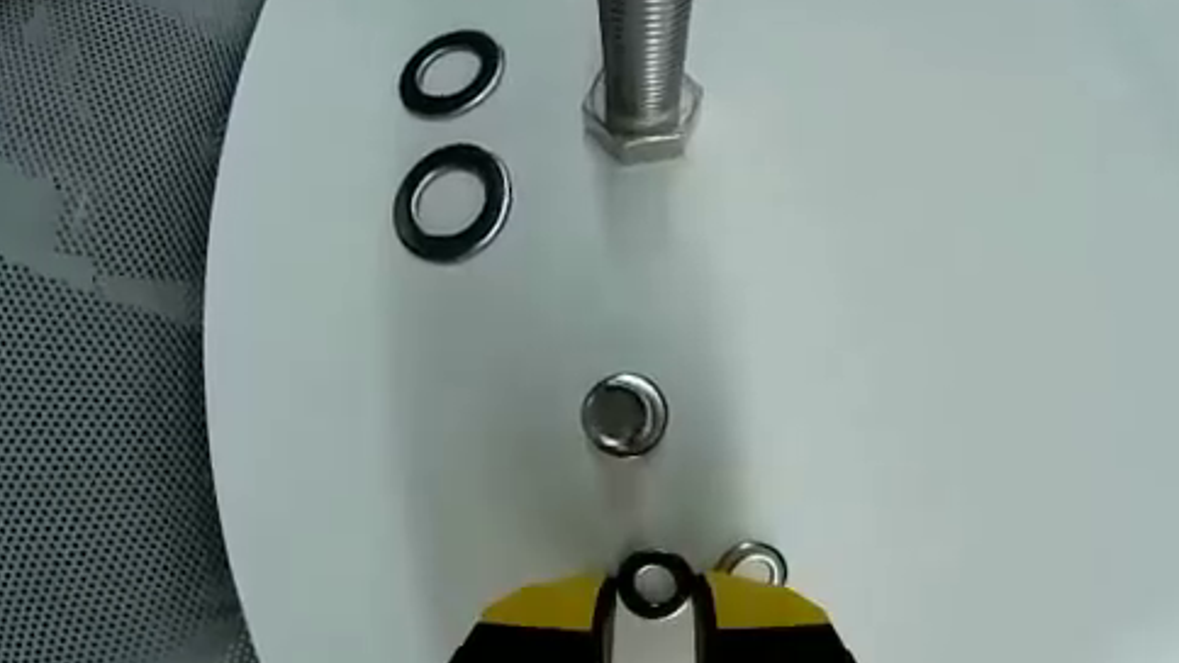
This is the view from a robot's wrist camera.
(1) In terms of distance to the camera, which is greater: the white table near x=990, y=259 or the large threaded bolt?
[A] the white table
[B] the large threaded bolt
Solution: [A] the white table
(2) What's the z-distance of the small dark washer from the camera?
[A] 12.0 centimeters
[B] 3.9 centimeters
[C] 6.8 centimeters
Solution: [A] 12.0 centimeters
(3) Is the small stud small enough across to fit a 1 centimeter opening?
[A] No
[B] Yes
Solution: [A] No
